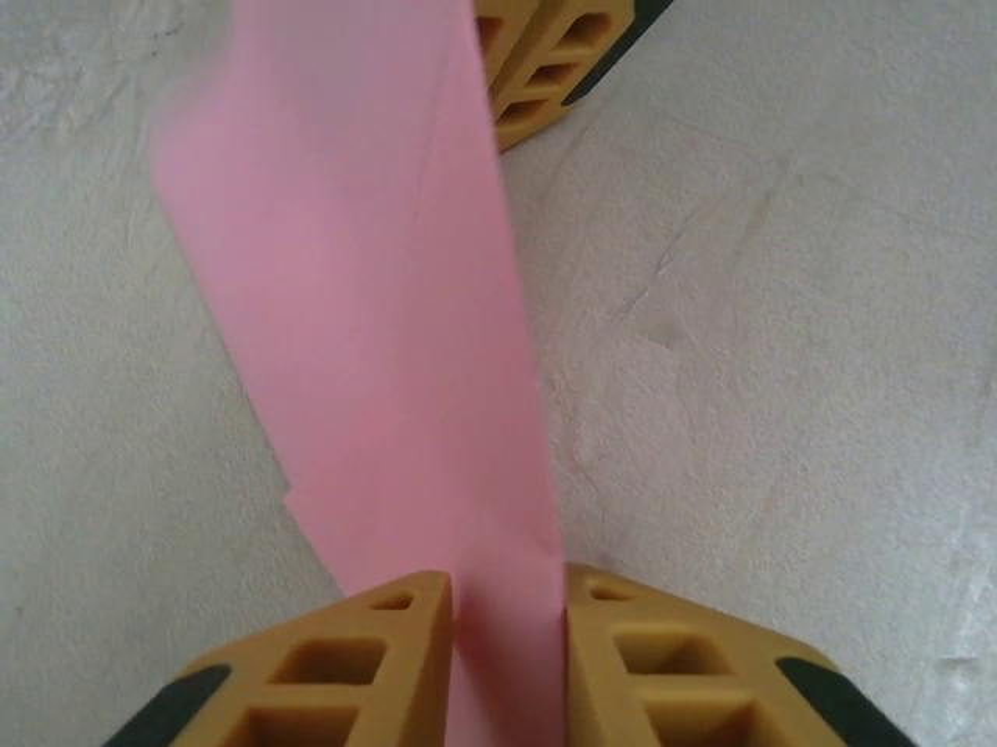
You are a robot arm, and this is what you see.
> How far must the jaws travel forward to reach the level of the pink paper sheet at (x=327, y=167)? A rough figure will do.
Projected onto the approach axis, the distance from the fingertips to the pink paper sheet at (x=327, y=167) comes to 0.09 metres.
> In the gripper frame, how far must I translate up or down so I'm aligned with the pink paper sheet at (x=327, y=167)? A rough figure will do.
The gripper's vertical error to the pink paper sheet at (x=327, y=167), expressed in its own frame, is 0.05 metres up.
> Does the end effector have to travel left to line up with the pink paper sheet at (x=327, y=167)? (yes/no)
Yes.
